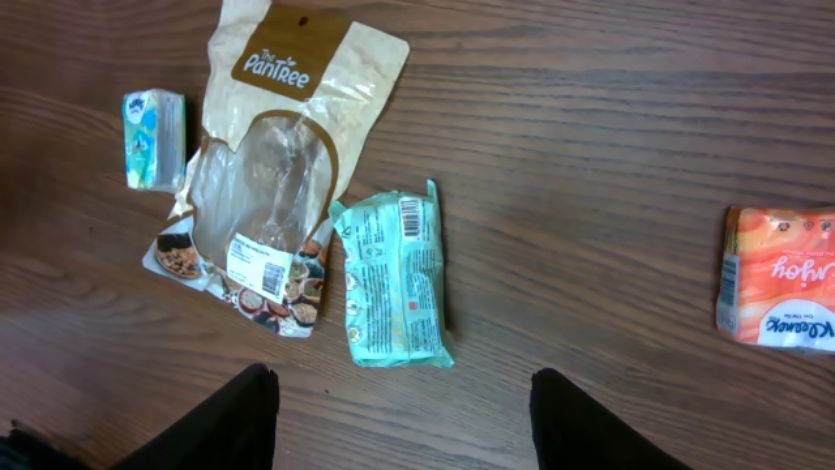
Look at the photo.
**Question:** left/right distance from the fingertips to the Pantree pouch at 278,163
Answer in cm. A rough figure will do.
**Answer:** left: 9

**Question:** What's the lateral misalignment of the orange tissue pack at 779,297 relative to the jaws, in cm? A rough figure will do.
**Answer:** right: 19

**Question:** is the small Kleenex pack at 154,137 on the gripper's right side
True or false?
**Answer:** False.

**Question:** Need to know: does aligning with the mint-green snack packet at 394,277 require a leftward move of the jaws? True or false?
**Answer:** True.

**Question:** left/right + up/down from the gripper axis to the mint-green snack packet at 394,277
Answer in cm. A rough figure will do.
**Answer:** left: 1 / down: 8

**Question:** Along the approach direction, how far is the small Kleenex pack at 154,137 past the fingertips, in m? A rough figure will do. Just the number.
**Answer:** 0.24

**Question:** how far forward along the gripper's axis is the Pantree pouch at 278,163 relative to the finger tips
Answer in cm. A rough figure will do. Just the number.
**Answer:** 21

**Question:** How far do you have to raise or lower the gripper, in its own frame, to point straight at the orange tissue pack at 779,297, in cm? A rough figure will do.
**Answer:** down: 5

